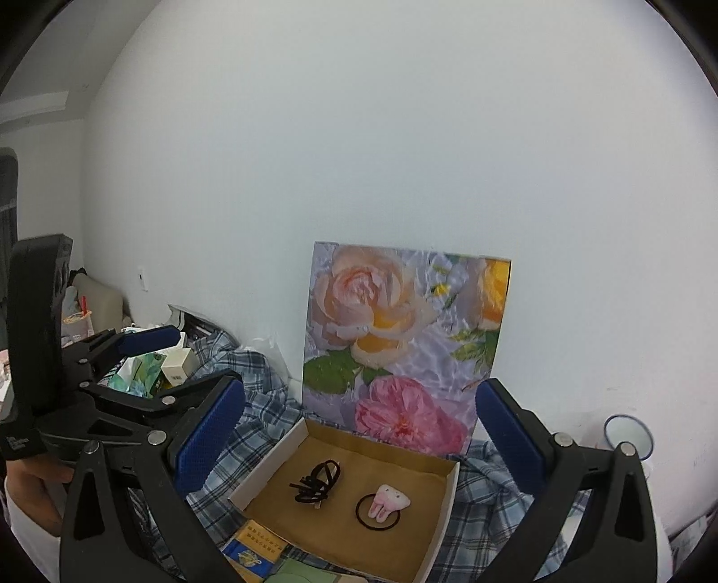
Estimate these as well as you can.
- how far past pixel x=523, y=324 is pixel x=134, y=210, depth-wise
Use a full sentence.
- The depth of pixel x=134, y=210 exceeds that of pixel x=523, y=324 by 405 millimetres.
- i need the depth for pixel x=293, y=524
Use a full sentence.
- Along the camera's viewing axis, pixel x=293, y=524 is 248 millimetres out.
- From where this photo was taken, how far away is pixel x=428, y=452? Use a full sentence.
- The picture puts pixel x=428, y=452 at a depth of 362 millimetres.
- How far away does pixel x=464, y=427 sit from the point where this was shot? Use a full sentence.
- From the viewpoint of this photo, pixel x=464, y=427 is 338 millimetres away.
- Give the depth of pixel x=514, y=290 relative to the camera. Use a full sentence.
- Judging by eye, pixel x=514, y=290 is 334 millimetres from the camera.
